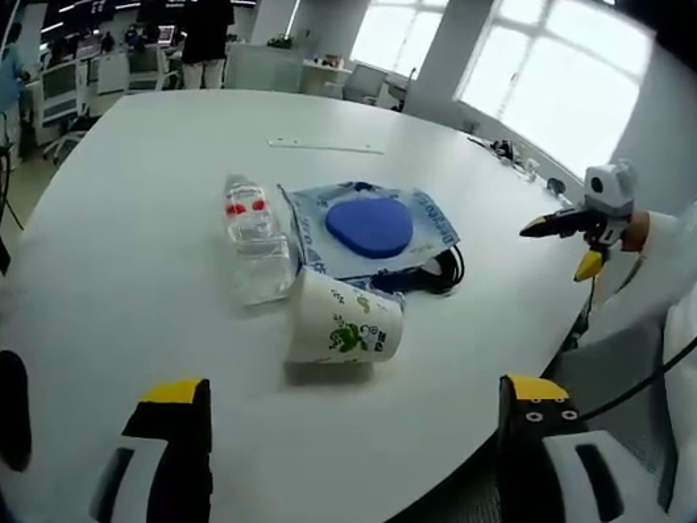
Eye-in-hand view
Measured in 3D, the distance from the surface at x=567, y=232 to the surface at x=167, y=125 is 804 millimetres.
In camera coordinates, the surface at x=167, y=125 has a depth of 477 millimetres.
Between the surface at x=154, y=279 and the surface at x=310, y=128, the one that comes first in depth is the surface at x=154, y=279.
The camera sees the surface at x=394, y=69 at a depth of 3149 millimetres.
